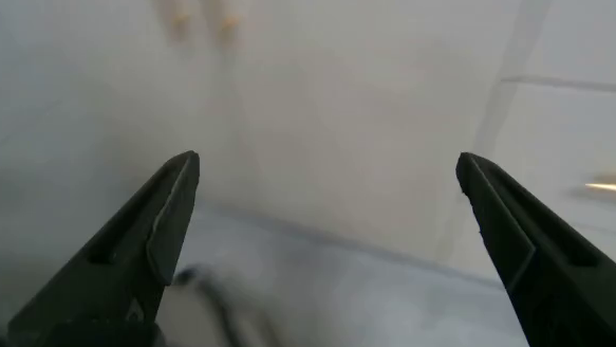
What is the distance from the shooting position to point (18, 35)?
62.3cm

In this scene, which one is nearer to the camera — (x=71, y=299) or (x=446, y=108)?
(x=71, y=299)

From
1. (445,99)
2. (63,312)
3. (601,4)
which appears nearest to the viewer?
(63,312)

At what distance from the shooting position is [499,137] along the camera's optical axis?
0.474 m

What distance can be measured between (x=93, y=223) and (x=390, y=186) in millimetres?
783

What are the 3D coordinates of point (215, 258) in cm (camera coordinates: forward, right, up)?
(84.7, -22.7, -20.8)

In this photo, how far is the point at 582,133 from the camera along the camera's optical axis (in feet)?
1.399

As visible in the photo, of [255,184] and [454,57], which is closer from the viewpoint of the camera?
[454,57]

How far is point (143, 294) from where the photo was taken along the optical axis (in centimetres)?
8.3

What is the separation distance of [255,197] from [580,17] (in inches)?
26.37

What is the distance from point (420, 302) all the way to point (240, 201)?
47.6 cm

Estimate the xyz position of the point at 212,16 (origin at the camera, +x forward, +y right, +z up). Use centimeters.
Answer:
(47.3, -13.1, 21.8)

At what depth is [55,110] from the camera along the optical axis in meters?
0.747

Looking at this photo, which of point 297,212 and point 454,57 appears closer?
point 454,57

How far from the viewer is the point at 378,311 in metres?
0.725

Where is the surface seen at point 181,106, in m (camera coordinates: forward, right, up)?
(0.643, -0.237, 0.126)

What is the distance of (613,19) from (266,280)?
72.4cm

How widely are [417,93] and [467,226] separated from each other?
0.318 meters

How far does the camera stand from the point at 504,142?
47.7 centimetres

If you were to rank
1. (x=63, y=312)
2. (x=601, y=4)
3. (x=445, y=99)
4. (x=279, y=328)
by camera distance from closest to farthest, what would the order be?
1. (x=63, y=312)
2. (x=601, y=4)
3. (x=445, y=99)
4. (x=279, y=328)

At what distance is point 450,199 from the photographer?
611mm

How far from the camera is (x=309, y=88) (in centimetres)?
52.4

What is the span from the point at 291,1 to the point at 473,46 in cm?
22.2
